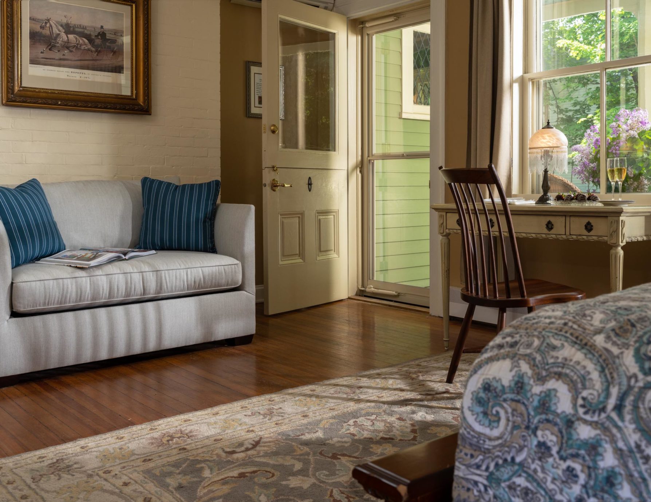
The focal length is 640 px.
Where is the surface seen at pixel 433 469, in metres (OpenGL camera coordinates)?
(0.13, -0.27, -0.80)

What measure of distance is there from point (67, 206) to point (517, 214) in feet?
7.70

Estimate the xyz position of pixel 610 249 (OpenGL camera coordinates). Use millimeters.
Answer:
(1514, 7, -3422)

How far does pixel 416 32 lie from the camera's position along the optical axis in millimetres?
4684

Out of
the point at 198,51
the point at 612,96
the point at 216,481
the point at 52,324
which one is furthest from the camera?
the point at 198,51

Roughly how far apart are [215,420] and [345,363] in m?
0.95

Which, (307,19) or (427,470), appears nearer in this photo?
(427,470)

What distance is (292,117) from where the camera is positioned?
4.44 meters

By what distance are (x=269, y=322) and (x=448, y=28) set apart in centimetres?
221

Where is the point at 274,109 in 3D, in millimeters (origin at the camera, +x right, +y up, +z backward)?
(-340, 937, -4270)

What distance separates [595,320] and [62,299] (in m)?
2.55

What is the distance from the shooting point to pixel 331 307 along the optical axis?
4.66 m

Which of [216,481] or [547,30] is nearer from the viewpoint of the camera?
[216,481]

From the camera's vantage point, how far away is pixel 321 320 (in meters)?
4.19

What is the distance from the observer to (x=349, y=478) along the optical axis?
1821 mm

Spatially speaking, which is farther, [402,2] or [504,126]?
[402,2]

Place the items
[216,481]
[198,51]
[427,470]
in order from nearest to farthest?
[427,470], [216,481], [198,51]

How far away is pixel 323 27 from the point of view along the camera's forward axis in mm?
4629

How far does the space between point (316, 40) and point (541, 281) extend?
2602mm

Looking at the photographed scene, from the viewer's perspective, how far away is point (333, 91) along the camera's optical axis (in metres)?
4.75

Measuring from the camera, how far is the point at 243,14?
15.6 ft

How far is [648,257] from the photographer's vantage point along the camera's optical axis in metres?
3.26

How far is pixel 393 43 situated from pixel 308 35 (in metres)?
0.69
